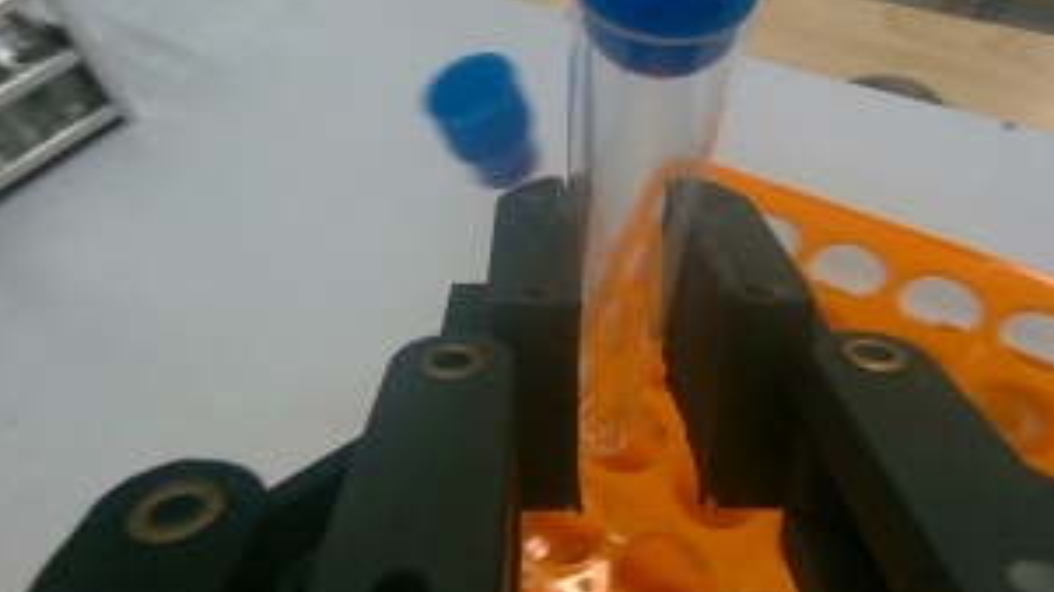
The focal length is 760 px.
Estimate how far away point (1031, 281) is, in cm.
17.9
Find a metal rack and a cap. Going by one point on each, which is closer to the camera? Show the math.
Metal rack: pixel (47, 103), depth: about 33.5 cm
Cap: pixel (474, 99), depth: about 12.3 cm
Compare the depths: 12.3 < 33.5
Closer to the camera: cap
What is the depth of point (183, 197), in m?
0.317
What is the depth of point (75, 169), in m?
0.338
